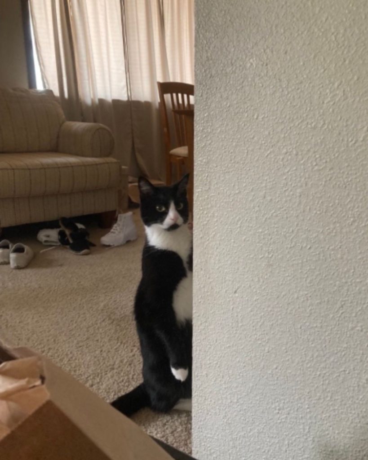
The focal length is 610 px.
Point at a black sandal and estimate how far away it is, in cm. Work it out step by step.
Position in the image: (74, 237)
Endpoints: (59, 219), (89, 253)
Span in pixels = √((89 − 59)² + (253 − 219)²) = 45 px
Actual span ≈ 21.1 cm
Distance = focal length × actual span / span in pixels = 610 × 21.1 / 45 = 286.0 cm
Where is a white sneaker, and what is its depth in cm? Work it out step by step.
Position in the image: (121, 231)
Endpoints: (106, 245), (132, 219)
Span in pixels = √((132 − 106)² + (245 − 219)²) = 37 px
Actual span ≈ 17.8 cm
Distance = focal length × actual span / span in pixels = 610 × 17.8 / 37 = 293.5 cm
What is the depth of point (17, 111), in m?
3.33
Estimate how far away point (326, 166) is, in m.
1.27
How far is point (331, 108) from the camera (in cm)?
125.9
